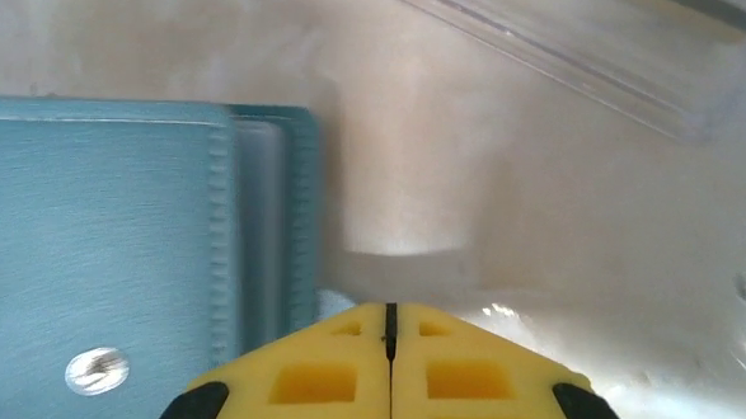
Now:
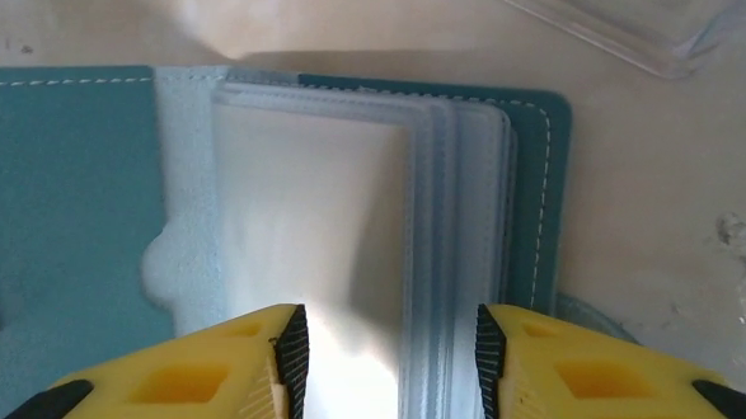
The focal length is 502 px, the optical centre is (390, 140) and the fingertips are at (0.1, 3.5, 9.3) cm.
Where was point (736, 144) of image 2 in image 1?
out of view
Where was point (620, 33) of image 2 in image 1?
[639, 101]
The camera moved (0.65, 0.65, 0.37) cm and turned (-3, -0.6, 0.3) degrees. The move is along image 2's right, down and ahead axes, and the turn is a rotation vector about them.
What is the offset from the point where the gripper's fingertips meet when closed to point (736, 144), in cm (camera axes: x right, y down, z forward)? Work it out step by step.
Match in image 1: out of view, so can't triangulate
Depth by eye ≈ 8.4 cm
Right of the camera = (x - centre x) · depth / focal length = (736 - 390) · 8.4 / 502 = 5.8 cm
Down from the camera = (y - centre y) · depth / focal length = (144 - 140) · 8.4 / 502 = 0.1 cm
From the fingertips = (right, down, depth) - fingertips = (5.8, 0.1, 8.4) - (0.1, 3.5, 9.3) = (5.7, -3.4, -0.9) cm
Between the fingers? no
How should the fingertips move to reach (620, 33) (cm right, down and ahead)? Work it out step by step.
Match in image 1: (639, 101)
Lens distortion: small
With the camera's turn undone = (639, 101) rotated by (3, 0.6, -0.3) degrees = (647, 73)
Parallax in y = 73 - 33 = 40 px
Pixels from centre = 73 - 140 = -67 px
Depth = (focal length · move down - pixels from centre · move ahead) / parallax = (502 · 0.65 - (-67) · 0.37) / 40 = (326.3 - (-24.79)) / 40 = 351.09 / 40 = 8.8 cm
Right of the camera = (x - centre x) · depth / focal length = (620 - 390) · 8.8 / 502 = 4.0 cm
Down from the camera = (y - centre y) · depth / focal length = (33 - 140) · 8.8 / 502 = -1.9 cm
From the fingertips = (right, down, depth) - fingertips = (4.0, -1.9, 8.8) - (0.1, 3.5, 9.3) = (3.9, -5.4, -0.5) cm
Between the fingers? no
